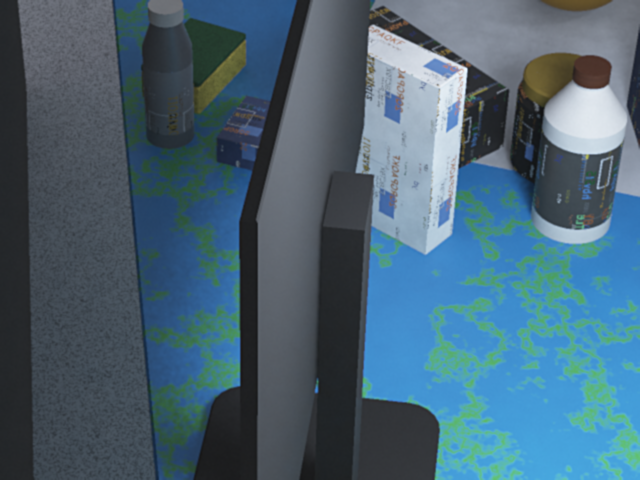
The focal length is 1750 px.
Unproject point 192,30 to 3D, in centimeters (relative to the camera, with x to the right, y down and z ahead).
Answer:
(-12.0, -19.6, 164.1)

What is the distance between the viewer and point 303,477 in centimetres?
124.1

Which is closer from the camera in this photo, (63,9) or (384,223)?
(384,223)

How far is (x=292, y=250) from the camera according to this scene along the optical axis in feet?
2.885

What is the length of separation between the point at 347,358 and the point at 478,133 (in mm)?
483

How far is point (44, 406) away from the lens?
7.156 feet

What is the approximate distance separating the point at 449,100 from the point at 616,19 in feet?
1.427

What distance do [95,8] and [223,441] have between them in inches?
68.63

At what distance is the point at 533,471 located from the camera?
4.150ft

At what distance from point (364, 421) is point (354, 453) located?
4.83 inches

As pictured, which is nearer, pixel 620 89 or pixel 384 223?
pixel 384 223

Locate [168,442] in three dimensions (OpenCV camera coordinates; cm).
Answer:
(-11.1, 14.8, 127.9)

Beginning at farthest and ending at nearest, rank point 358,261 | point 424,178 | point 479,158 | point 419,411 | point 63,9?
1. point 63,9
2. point 479,158
3. point 424,178
4. point 419,411
5. point 358,261

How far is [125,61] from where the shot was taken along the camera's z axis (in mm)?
1662

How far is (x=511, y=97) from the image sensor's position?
5.347 feet

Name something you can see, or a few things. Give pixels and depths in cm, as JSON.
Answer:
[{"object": "box", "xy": [411, 139], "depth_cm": 139.3}]

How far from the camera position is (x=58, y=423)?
7.084 ft

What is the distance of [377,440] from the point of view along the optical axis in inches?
50.05
